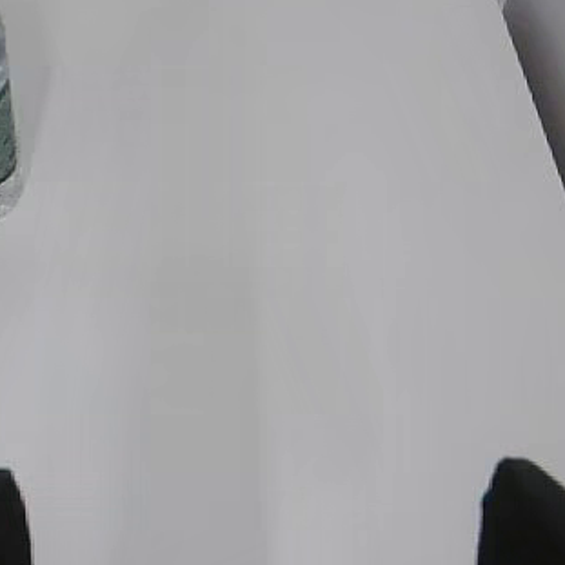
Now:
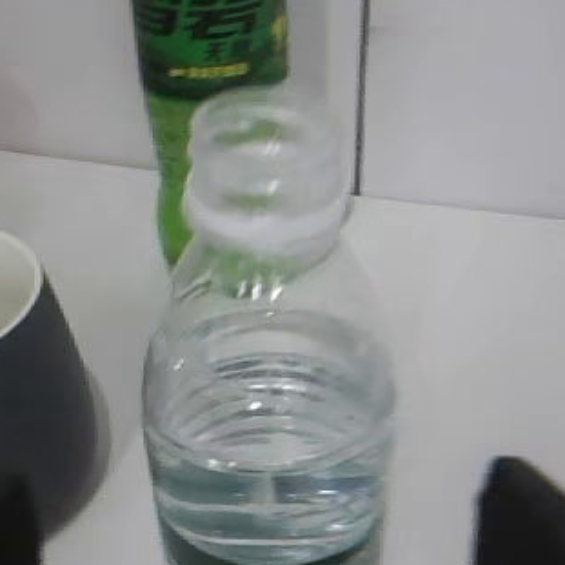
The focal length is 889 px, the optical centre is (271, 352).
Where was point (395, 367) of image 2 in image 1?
[22, 52]
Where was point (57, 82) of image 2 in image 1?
out of view
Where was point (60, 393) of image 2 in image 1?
out of view
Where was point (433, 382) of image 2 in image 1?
[47, 60]
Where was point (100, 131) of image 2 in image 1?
out of view
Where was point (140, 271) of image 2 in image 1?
out of view
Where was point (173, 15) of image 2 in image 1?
out of view
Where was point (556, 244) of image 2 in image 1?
out of view
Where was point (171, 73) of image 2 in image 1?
out of view
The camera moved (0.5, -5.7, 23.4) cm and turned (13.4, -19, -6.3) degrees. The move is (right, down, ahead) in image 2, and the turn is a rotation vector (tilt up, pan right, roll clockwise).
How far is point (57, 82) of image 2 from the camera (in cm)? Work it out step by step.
Same point in image 1: out of view, so can't triangulate
Depth ≈ 47.9 cm
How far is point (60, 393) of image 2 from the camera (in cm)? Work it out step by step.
Same point in image 1: out of view, so can't triangulate
Depth ≈ 26.5 cm
